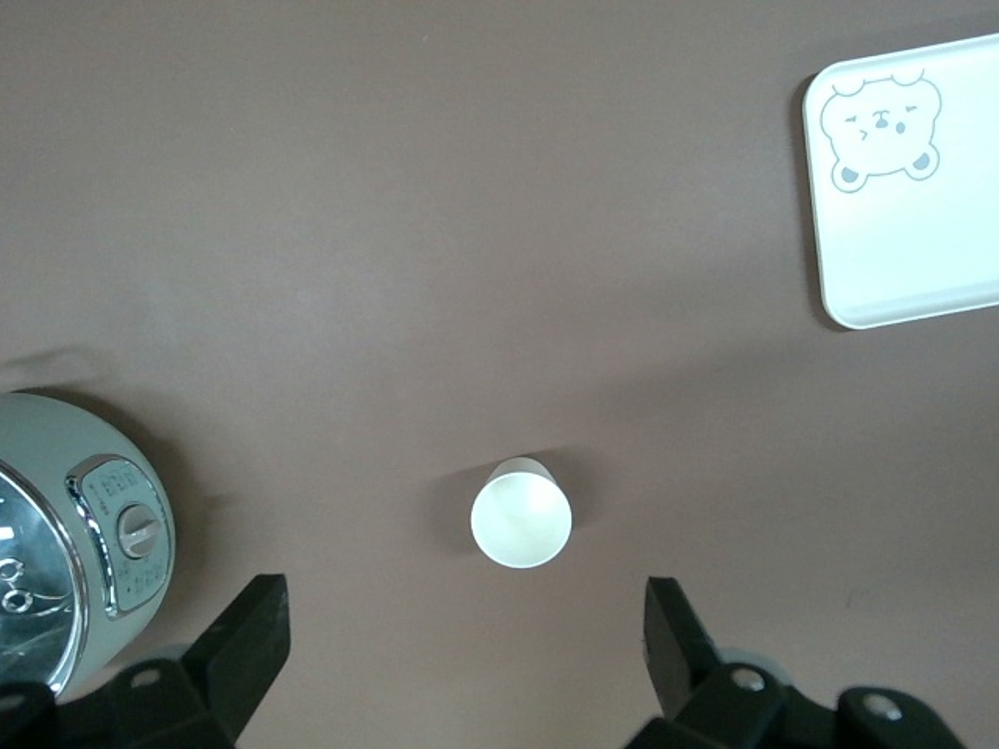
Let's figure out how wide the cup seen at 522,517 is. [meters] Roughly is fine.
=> 0.08 m
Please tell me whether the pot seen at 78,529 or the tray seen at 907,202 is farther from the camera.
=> the tray
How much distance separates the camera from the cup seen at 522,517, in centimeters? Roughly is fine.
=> 47 cm
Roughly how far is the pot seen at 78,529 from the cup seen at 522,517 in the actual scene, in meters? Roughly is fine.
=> 0.31 m
